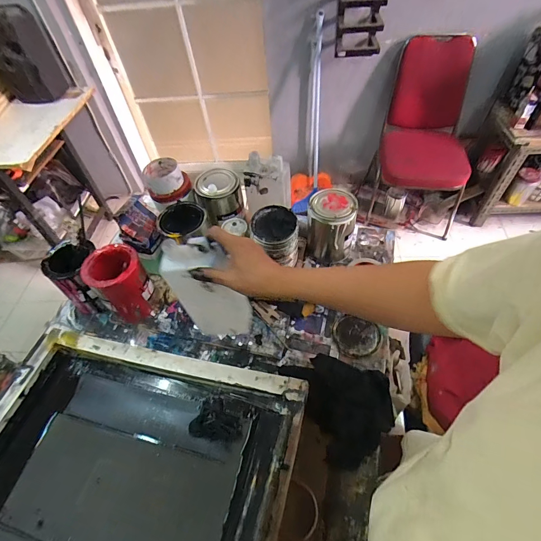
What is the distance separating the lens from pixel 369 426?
0.584 metres

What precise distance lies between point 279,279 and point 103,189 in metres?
2.111

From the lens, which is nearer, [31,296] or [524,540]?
[524,540]

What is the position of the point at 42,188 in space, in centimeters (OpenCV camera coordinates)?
(-124.9, -44.9, 182.5)

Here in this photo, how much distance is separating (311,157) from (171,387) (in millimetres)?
1784

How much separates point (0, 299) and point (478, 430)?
2621mm

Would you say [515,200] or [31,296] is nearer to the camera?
[515,200]

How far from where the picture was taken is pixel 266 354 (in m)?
0.686

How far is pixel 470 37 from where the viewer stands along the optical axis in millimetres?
1668

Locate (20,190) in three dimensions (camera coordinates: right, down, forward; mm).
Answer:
(-1138, -363, 1515)

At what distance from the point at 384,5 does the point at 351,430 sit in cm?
171.3

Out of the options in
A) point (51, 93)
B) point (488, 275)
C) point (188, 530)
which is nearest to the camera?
point (488, 275)

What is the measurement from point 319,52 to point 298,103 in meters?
0.285

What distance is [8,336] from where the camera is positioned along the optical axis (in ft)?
7.013

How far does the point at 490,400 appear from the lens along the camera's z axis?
250mm

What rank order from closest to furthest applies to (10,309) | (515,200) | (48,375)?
(48,375), (515,200), (10,309)

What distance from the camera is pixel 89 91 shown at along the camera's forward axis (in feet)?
5.817

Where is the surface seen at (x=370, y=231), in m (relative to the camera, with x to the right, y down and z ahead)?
(0.264, -0.103, 0.881)

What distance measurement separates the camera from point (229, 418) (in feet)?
1.921

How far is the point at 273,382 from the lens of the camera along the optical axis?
57.4 cm

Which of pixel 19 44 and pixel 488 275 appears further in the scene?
pixel 19 44

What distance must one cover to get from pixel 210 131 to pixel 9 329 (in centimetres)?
184.4

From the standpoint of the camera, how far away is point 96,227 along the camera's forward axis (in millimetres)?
2185
